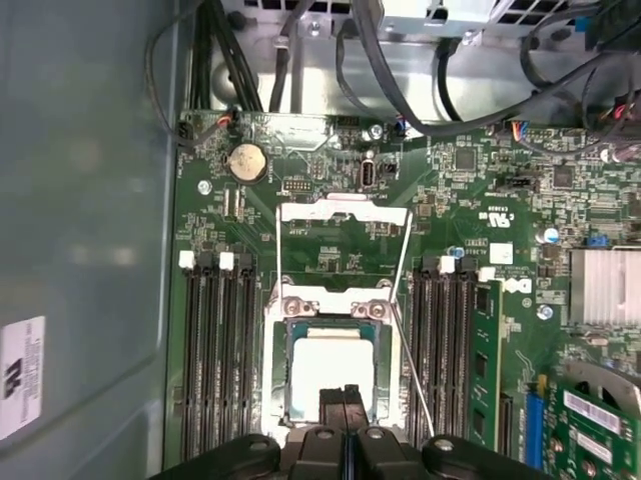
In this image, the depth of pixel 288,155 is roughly 22.3 centimetres.
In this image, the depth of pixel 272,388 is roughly 21.7 centimetres.
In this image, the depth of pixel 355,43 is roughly 24.1 centimetres.
